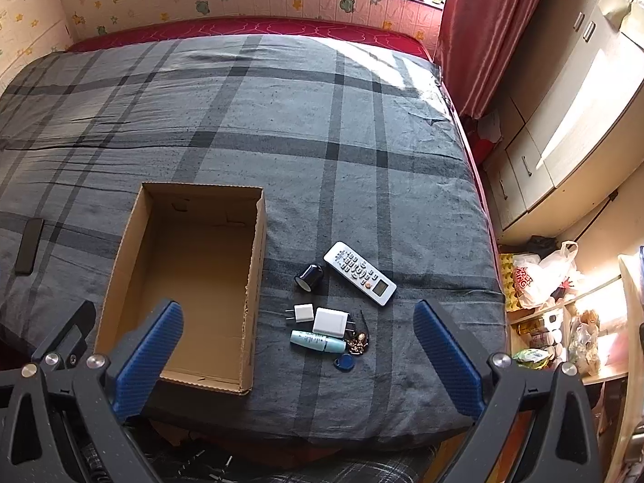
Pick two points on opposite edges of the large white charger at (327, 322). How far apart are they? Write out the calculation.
Real size ~ 5.0 cm
Edges: (314, 319), (345, 326)
Size in the image = sqrt((345 - 314)**2 + (326 - 319)**2) = 32 px
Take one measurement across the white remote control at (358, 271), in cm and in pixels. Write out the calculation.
Real size ~ 13.7 cm
Edges: (330, 248), (390, 297)
Size in the image = sqrt((390 - 330)**2 + (297 - 248)**2) = 77 px
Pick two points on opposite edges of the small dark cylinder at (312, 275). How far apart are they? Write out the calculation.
Real size ~ 5.0 cm
Edges: (300, 287), (322, 267)
Size in the image = sqrt((322 - 300)**2 + (287 - 267)**2) = 30 px
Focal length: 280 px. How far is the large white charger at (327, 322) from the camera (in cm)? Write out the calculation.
Distance from the camera = focal length * real size / size in the image = 280 * 5.0 / 32 = 43.8 cm
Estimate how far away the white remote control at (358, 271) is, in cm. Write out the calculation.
Distance from the camera = focal length * real size / size in the image = 280 * 13.7 / 77 = 49.8 cm
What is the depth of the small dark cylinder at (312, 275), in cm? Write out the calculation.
Distance from the camera = focal length * real size / size in the image = 280 * 5.0 / 30 = 46.7 cm
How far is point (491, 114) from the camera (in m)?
1.16
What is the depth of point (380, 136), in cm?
65.9
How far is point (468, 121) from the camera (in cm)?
122.4
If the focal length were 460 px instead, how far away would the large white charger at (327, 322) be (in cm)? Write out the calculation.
Distance from the camera = focal length * real size / size in the image = 460 * 5.0 / 32 = 71.9 cm
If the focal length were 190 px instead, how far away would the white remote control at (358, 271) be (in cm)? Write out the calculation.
Distance from the camera = focal length * real size / size in the image = 190 * 13.7 / 77 = 33.8 cm
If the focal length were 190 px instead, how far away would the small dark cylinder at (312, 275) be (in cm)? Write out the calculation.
Distance from the camera = focal length * real size / size in the image = 190 * 5.0 / 30 = 31.7 cm
